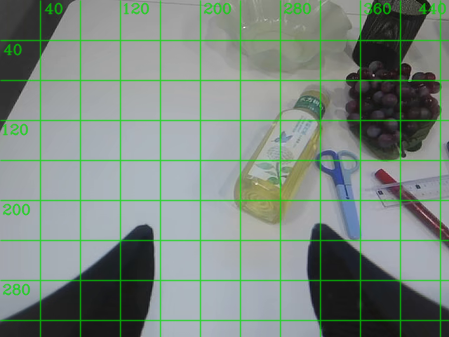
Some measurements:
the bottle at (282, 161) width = 0.061 metres.
